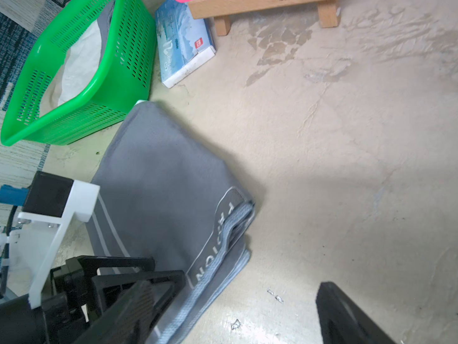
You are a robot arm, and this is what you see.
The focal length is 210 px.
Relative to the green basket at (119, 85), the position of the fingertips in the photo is lower.
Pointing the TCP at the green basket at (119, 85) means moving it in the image up.
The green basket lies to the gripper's left.
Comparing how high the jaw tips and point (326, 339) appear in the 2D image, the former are higher.
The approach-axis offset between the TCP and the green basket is 11 in.
